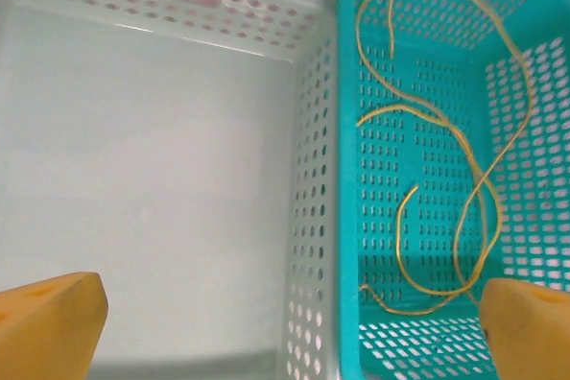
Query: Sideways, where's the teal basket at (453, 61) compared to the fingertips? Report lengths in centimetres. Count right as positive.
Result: 18.3
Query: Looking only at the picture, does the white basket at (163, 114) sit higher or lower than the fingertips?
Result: higher
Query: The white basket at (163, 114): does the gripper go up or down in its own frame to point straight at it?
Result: down
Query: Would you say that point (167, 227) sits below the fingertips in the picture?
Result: no
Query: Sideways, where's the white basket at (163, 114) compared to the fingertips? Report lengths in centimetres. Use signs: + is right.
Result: -10.6
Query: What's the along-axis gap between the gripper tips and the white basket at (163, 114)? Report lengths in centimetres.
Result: 22.3
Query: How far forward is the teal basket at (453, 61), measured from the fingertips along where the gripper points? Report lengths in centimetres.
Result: 36.6
